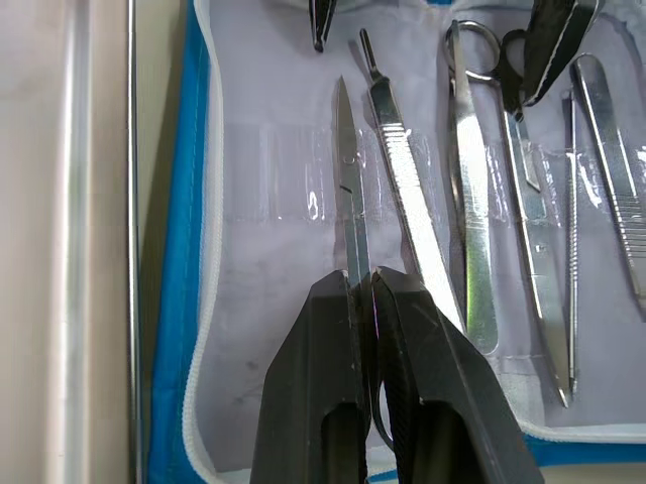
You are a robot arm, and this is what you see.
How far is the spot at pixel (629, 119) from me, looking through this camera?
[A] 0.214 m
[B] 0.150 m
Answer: [B]
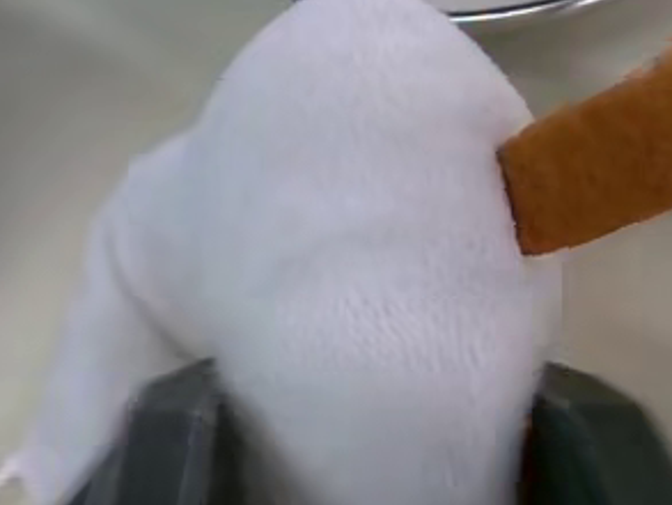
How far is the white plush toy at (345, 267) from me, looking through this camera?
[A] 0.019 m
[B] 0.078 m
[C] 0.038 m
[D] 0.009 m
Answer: [B]
